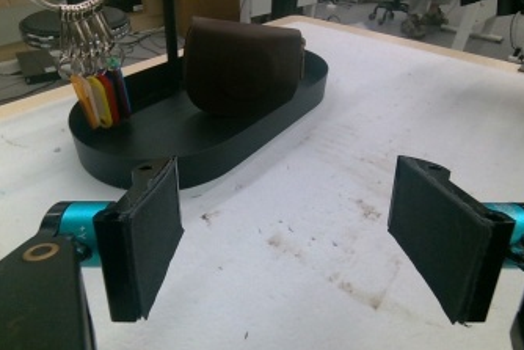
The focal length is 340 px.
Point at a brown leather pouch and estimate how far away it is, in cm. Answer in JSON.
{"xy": [242, 57], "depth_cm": 29.9}
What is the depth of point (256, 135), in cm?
28.8
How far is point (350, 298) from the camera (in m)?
0.189
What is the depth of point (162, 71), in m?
0.365
